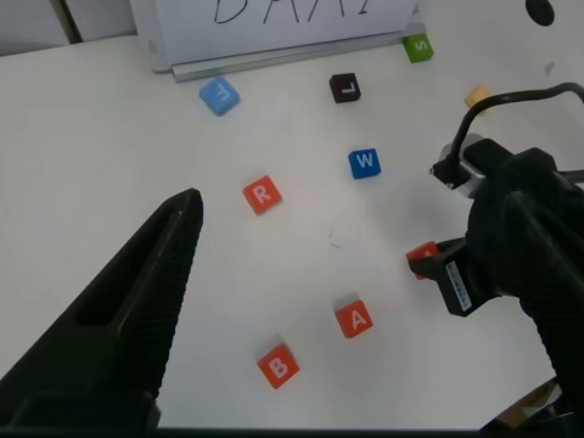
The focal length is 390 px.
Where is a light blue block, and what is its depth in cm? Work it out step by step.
Pixel: (218, 94)
Edge pixels: (208, 81), (229, 108)
Apparent span = √((229 − 208)² + (108 − 81)²) = 34 px
Actual span ≈ 3.5 cm
Distance = focal length × actual span / apparent span = 390 × 3.5 / 34 = 40.1 cm
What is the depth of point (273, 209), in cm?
42.1
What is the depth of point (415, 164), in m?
0.488
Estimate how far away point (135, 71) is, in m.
0.407
